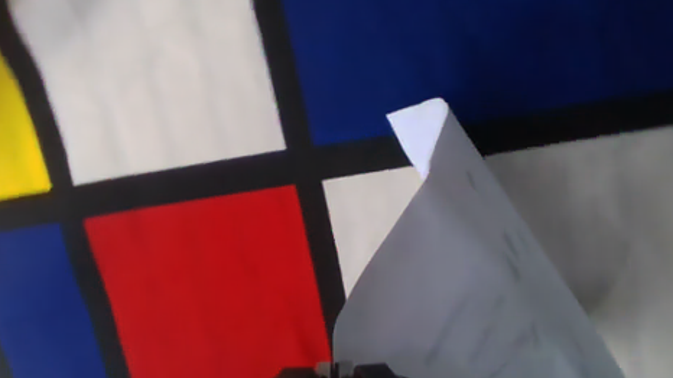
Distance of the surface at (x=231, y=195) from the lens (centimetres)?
48.5cm

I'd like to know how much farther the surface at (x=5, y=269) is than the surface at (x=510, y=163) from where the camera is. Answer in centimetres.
6.9cm

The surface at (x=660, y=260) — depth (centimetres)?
45.6cm

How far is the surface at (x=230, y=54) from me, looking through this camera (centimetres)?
46.0cm

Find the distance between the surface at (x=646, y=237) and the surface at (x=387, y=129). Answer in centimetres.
19.6cm

